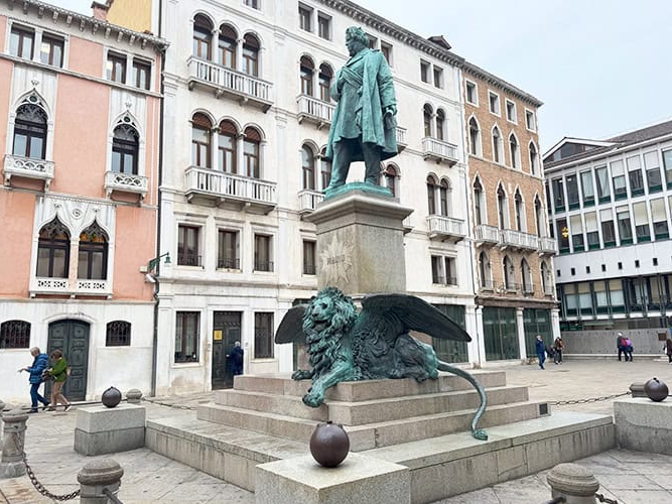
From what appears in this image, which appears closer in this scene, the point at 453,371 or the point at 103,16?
the point at 453,371

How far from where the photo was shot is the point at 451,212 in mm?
29466

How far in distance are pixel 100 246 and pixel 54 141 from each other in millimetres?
3861

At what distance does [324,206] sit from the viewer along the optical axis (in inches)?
337

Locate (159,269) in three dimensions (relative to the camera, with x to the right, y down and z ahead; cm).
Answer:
(-643, 64, 1845)

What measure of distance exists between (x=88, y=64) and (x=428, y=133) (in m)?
18.2

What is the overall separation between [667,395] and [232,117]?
716 inches

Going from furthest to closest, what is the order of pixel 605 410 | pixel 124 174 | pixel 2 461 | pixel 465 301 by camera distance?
pixel 465 301 > pixel 124 174 > pixel 605 410 > pixel 2 461

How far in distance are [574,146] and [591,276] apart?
37.5 feet

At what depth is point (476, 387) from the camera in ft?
22.0

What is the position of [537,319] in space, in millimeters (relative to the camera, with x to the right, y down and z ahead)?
(12959, 4310, 32832)

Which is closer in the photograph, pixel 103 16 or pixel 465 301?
pixel 103 16

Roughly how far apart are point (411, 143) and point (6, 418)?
960 inches

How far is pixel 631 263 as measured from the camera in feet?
119

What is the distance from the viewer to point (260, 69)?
2259 centimetres

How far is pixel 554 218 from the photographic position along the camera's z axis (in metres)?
41.6

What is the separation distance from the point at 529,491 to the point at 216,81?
19.3 meters

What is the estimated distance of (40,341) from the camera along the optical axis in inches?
636

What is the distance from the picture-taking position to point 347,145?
30.0ft

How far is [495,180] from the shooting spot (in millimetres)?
32096

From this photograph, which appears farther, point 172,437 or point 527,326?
point 527,326

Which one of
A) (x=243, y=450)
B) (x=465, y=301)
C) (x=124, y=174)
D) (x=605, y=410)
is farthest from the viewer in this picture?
(x=465, y=301)

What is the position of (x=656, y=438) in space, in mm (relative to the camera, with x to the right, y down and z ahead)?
(4391, 2562, 7014)
